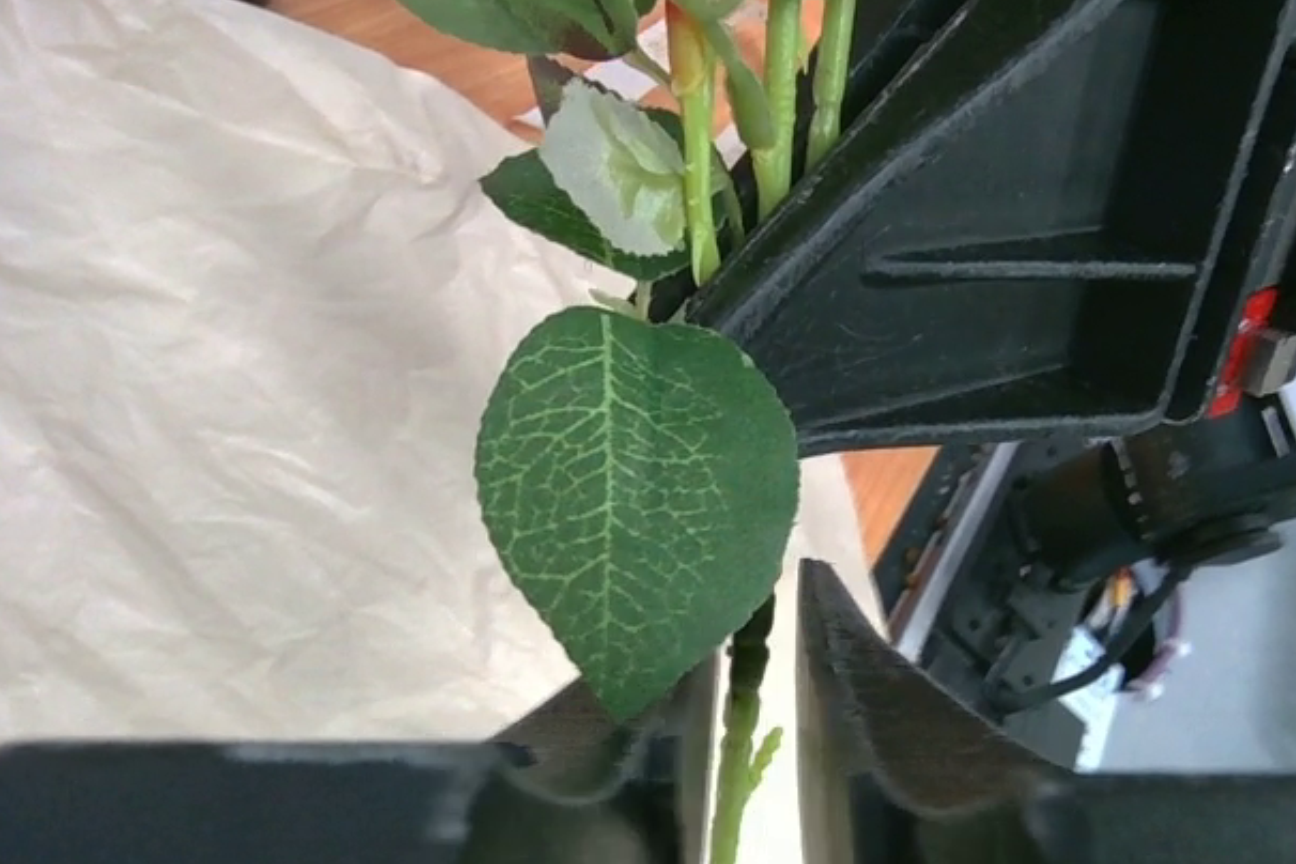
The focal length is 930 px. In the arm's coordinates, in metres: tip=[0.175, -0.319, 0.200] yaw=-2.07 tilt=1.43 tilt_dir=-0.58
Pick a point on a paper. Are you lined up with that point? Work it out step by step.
Paper: at (199, 291)
Where the gripper would land if lowered vertically: (443, 774)
Error right in the picture ≈ -0.108 m
Error up in the picture ≈ 0.140 m
Picture right, in the arm's axes = (cos(yaw), sin(yaw)) = (cos(-2.07), sin(-2.07)) = (-0.479, -0.878)
Picture up, in the arm's axes = (-sin(yaw), cos(yaw)) = (0.878, -0.479)
Move = error right × picture right + error up × picture up = -0.108 × (-0.479, -0.878) + 0.140 × (0.878, -0.479) = (0.175, 0.028) m
New position = tip + move = (0.175, -0.319) + (0.175, 0.028) = (0.350, -0.291) m
Length of the move = √(0.175² + 0.028²) = 0.177 m
Lined up (within 0.02 m)? 0.177 ≥ 0.02, so no
